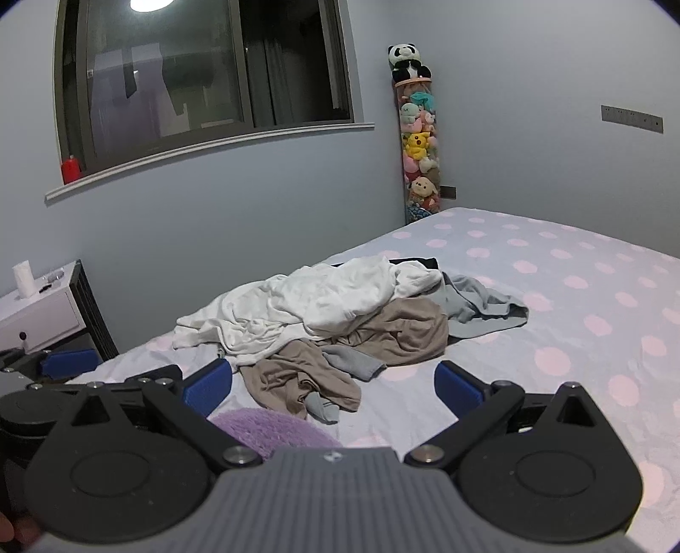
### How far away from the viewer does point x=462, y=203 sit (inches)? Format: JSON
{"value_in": 76.2}

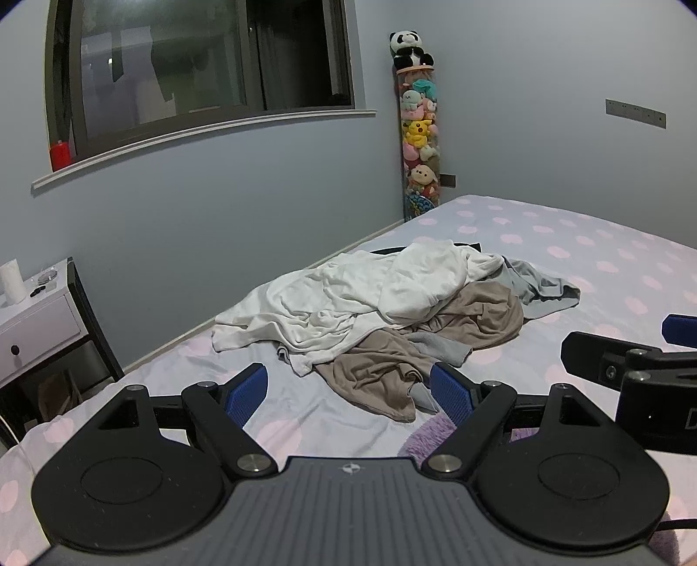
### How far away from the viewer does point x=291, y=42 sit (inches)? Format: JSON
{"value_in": 82.0}

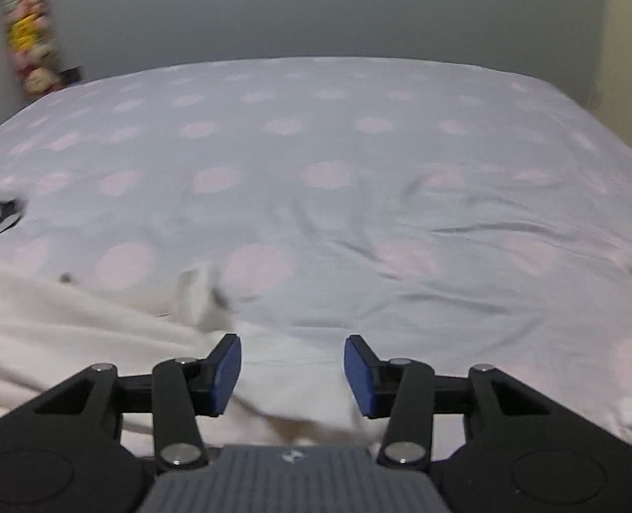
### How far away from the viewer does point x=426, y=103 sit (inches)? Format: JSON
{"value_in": 26.2}

